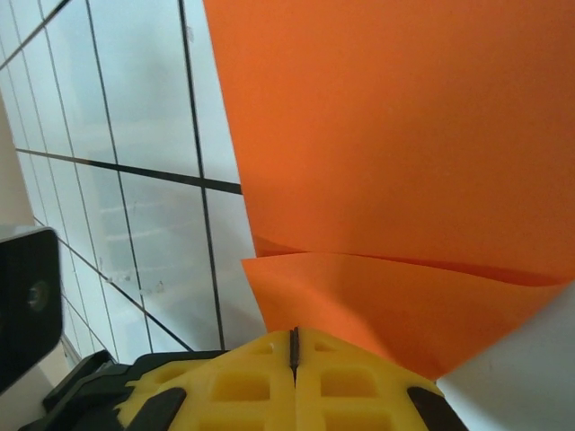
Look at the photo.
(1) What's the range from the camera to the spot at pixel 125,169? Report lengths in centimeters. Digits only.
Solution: 20.9
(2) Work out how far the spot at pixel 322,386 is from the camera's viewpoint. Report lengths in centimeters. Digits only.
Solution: 6.7
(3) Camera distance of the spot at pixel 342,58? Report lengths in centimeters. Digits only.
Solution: 8.7
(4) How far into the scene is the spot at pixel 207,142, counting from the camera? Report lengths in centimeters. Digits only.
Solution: 13.8
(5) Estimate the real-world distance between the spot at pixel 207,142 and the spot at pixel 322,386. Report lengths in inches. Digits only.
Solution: 4.0
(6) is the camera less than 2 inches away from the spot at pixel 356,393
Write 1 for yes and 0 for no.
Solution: 0
